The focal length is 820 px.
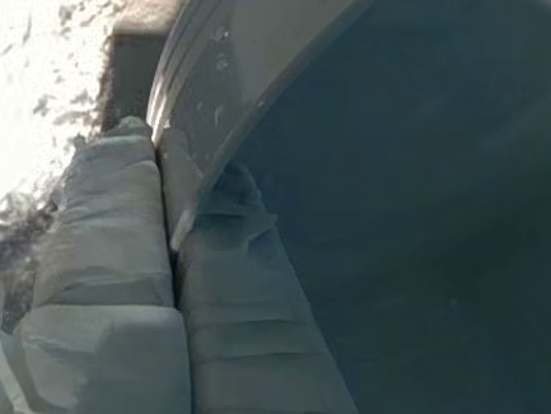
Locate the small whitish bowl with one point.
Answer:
[532, 125]

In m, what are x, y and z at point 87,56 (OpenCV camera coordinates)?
(-0.101, -0.081, 0.430)

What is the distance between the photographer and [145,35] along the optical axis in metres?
0.437

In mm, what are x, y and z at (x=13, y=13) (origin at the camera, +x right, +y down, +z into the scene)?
(-137, -102, 414)

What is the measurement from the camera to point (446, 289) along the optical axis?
21.3cm

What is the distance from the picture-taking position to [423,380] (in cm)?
20.4

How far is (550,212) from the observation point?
0.208 m

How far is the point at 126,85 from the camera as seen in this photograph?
44.1 cm

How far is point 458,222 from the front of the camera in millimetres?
213

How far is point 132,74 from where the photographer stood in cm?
44.0

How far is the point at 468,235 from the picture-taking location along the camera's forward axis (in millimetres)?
214
